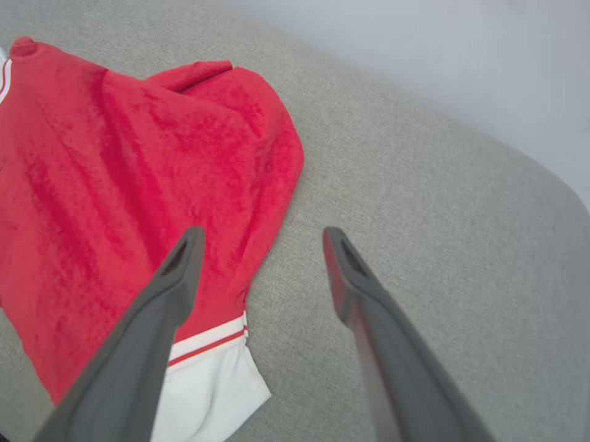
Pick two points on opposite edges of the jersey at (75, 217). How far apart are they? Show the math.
Actual span ≈ 29.0 cm
Endpoints: (54, 401), (94, 63)
Span in the image = √((94 - 54)² + (401 - 63)²) = 340 px
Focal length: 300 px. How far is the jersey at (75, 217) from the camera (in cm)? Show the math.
Distance = focal length · actual span / span in the image = 300 · 29.0 / 340 = 25.6 cm
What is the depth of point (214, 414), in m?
0.221
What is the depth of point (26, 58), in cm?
27.5
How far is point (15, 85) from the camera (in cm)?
28.4
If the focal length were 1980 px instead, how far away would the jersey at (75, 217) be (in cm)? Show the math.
Distance = focal length · actual span / span in the image = 1980 · 29.0 / 340 = 168.9 cm
